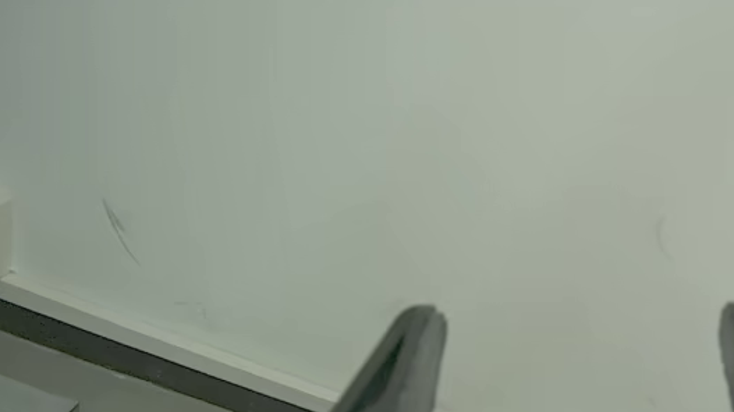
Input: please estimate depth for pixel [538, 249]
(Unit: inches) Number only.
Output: 23.6
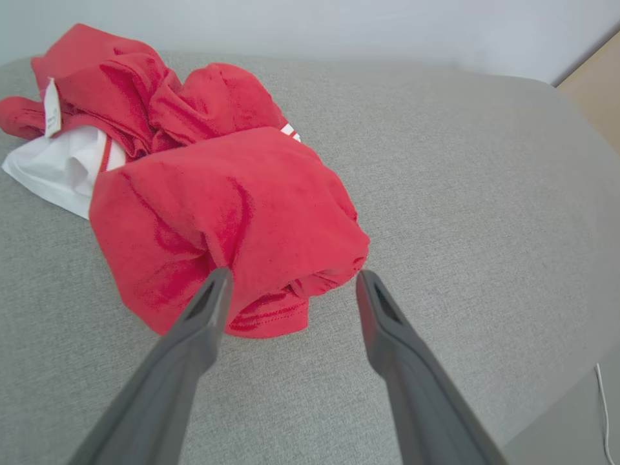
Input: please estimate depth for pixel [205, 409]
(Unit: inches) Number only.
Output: 8.0
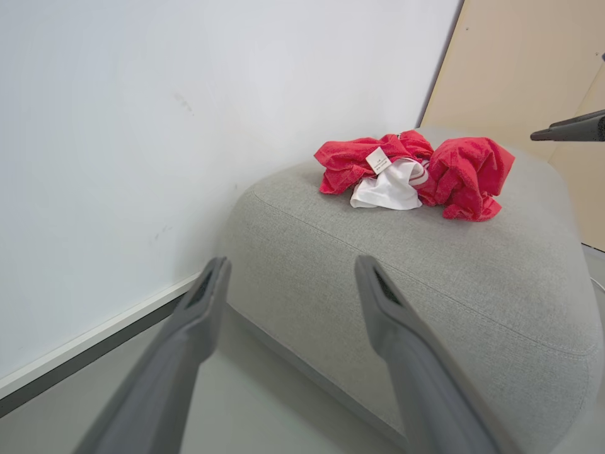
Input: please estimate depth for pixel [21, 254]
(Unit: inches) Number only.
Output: 14.6
